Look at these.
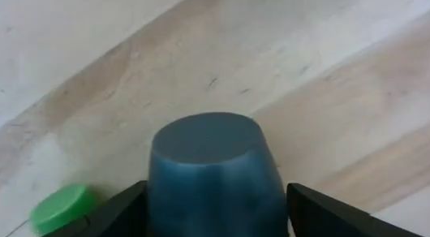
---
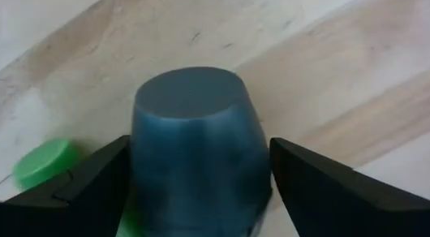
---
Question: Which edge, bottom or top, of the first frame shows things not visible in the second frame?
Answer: Top

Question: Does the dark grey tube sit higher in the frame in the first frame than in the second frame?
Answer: No

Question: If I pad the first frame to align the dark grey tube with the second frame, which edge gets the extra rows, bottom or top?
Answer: Bottom

